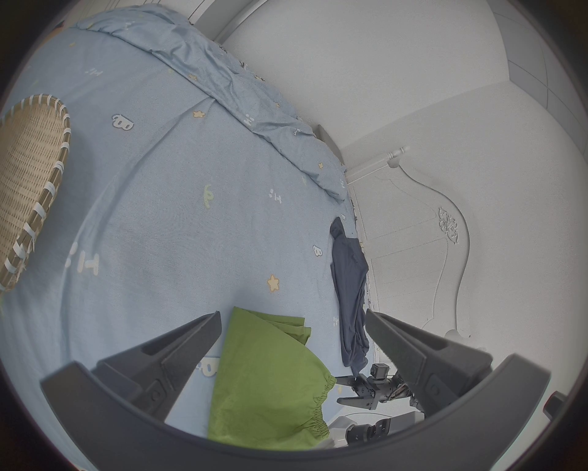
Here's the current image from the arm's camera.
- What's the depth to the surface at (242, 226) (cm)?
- 32.7 centimeters
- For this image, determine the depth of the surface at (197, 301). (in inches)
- 8.3 inches
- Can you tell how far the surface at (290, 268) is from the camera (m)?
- 0.405 meters
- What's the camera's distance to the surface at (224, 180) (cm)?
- 32.3 centimeters
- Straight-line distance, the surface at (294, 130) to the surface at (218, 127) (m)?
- 0.341 meters
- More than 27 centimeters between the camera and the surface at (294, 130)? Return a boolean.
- true
